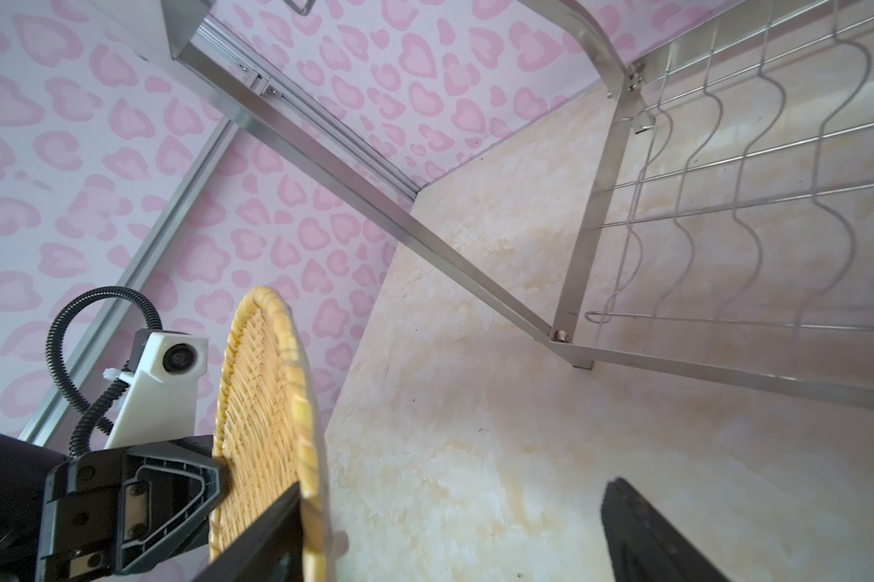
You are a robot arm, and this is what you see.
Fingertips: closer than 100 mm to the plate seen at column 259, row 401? No
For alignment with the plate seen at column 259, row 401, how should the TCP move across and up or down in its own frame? 101 mm left / 30 mm down
